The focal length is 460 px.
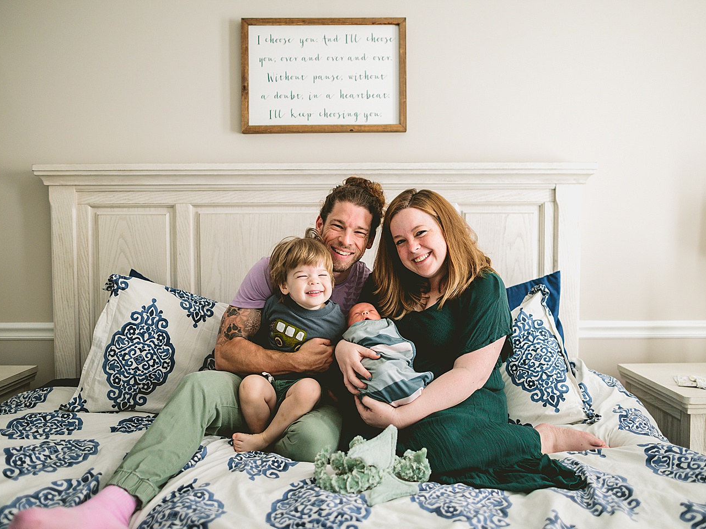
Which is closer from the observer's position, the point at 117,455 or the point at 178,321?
the point at 117,455

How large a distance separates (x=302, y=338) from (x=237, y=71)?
1260mm

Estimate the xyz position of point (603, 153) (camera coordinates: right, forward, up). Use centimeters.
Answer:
(108, 196, 48)

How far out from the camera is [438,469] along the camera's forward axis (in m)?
1.07

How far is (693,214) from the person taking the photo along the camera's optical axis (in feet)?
6.45

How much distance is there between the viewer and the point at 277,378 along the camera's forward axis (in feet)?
4.45

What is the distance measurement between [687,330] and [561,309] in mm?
630

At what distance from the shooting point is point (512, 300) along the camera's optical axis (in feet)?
5.42

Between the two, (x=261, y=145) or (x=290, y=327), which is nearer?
(x=290, y=327)

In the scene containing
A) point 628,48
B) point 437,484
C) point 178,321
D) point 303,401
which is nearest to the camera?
point 437,484

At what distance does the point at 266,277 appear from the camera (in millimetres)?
1486

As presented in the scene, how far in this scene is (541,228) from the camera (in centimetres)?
188

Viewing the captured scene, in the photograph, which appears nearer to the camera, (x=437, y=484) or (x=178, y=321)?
(x=437, y=484)

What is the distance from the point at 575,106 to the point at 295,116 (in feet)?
3.93

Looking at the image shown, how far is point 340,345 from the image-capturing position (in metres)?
1.27

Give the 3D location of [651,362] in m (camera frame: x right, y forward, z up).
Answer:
(1.33, 2.01, -0.44)

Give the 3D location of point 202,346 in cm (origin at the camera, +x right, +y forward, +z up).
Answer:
(-51, 158, -28)

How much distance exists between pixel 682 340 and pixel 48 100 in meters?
2.94

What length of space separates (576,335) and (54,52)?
8.18 ft

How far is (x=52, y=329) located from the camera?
6.68ft

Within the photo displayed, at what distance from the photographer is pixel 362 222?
1.46m

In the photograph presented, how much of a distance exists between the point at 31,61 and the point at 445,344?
2081mm

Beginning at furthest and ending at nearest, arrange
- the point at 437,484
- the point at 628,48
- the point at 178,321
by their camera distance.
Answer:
the point at 628,48 → the point at 178,321 → the point at 437,484
